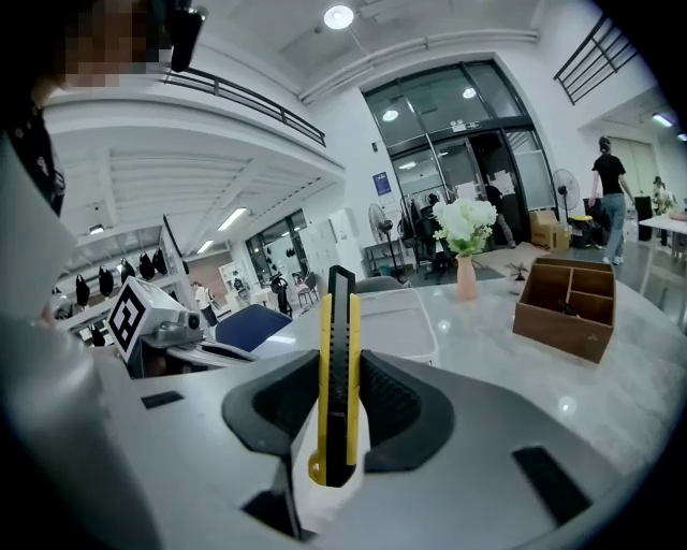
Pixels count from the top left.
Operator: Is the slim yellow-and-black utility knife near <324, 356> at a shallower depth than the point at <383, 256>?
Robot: yes
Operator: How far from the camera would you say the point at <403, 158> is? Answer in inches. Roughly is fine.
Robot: 115 in
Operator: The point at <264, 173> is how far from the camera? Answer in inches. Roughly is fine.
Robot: 96 in
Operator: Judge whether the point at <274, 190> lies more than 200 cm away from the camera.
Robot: yes
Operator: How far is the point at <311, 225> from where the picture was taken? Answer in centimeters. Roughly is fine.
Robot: 359 cm
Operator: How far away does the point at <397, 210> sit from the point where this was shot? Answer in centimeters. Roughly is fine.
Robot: 307 cm
